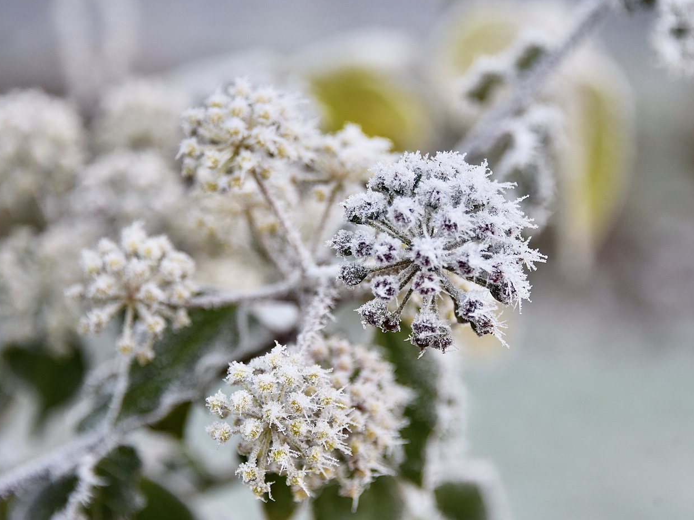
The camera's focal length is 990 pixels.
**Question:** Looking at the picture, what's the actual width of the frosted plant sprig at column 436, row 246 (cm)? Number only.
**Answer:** 3.8

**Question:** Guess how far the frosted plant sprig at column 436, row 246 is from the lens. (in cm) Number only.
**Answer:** 18.2

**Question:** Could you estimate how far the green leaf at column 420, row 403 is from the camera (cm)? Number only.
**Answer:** 23.0

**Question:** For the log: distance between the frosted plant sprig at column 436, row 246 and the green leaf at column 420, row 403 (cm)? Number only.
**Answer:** 6.0

